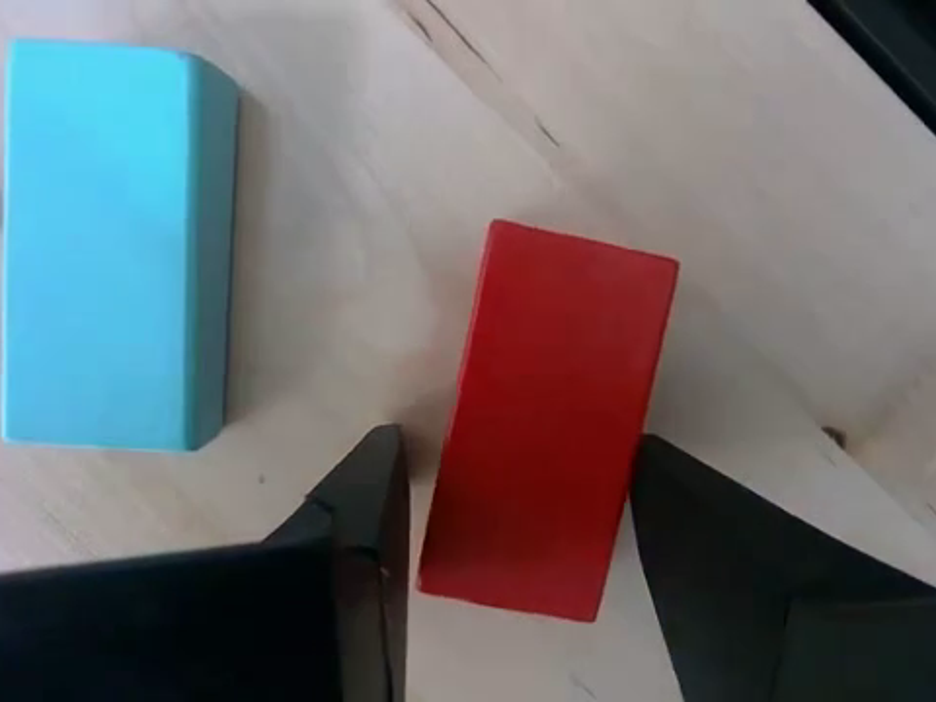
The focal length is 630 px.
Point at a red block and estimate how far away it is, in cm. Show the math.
Pixel: (552, 418)
Endpoints: (508, 609), (585, 239)
Apparent size = √((585 − 508)² + (609 − 239)²) = 378 px
True size ≈ 5.7 cm
Distance = focal length × true size / apparent size = 630 × 5.7 / 378 = 9.5 cm
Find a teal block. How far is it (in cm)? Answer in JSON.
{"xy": [116, 242], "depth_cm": 9.1}
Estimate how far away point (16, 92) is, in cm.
8.7
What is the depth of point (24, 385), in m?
0.092
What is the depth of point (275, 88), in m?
0.101
